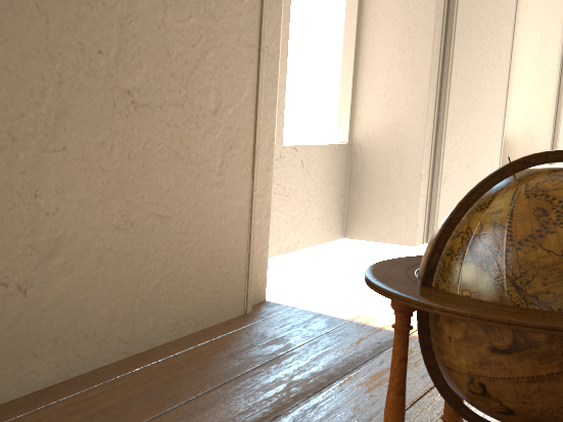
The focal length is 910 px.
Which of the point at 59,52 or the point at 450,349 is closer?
the point at 450,349

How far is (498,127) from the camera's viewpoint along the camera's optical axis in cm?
1329

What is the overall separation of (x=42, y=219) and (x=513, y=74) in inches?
574

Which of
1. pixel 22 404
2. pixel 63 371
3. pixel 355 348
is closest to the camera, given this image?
pixel 22 404

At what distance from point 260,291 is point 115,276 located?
2067 millimetres

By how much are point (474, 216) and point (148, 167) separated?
2.86 m

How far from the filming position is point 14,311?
4.46 meters

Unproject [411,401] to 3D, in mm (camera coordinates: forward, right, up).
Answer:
(4862, 706, -1032)

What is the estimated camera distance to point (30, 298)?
456 cm

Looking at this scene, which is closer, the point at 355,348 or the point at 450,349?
the point at 450,349

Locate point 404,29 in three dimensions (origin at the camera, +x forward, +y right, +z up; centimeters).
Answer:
(1052, 139, 205)

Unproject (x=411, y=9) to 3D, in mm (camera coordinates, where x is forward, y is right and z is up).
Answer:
(10465, 1462, 2256)

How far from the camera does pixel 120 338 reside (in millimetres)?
5296

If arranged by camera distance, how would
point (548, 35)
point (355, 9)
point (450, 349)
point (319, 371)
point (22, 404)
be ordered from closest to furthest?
point (450, 349) < point (22, 404) < point (319, 371) < point (355, 9) < point (548, 35)

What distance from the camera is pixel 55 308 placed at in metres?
4.74

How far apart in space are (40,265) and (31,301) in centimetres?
19

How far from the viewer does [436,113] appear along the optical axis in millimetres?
10805

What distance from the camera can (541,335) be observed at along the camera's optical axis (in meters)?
2.69

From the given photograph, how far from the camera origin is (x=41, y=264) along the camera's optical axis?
461 cm

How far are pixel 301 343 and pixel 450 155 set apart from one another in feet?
19.1

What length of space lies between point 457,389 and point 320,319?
3658 millimetres

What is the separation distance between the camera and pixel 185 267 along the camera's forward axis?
5.89 metres
